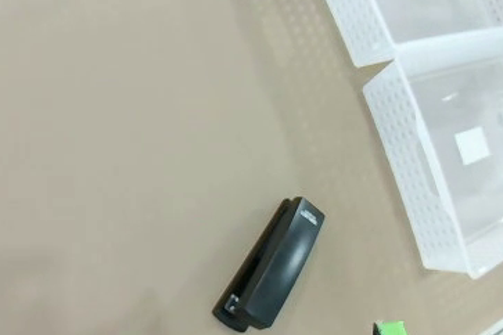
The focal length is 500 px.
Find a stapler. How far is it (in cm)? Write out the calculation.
Pixel: (272, 265)
Edge pixels: (234, 329), (313, 206)
Apparent span = √((313 - 234)² + (329 - 206)²) = 146 px
Real span ≈ 12.0 cm
Distance = focal length × real span / apparent span = 500 × 12.0 / 146 = 41.1 cm
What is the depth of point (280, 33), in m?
0.462
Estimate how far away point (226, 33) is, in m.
0.446
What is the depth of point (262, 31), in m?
0.457
